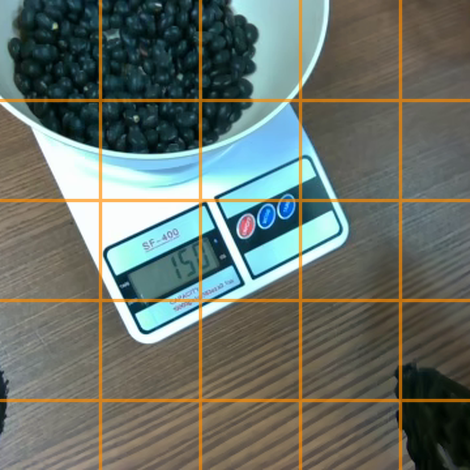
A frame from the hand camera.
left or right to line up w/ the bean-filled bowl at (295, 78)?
Right.

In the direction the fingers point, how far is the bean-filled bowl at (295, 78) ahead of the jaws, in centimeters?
13.6 centimetres.

